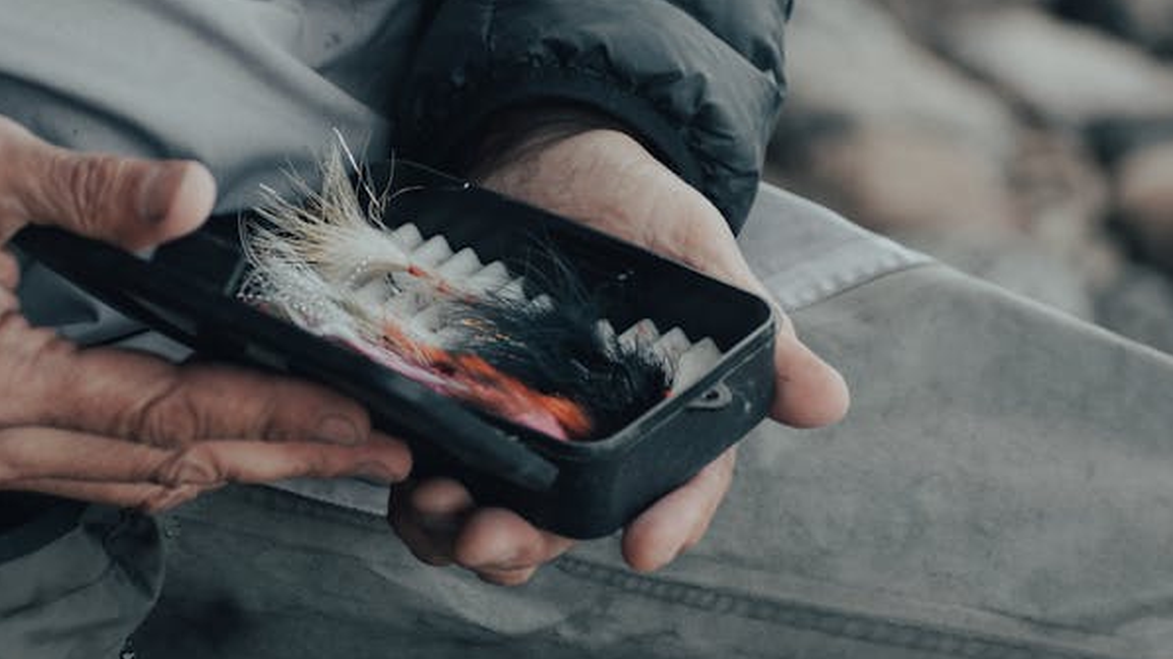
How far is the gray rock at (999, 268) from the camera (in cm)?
263.1
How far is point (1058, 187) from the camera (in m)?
2.857
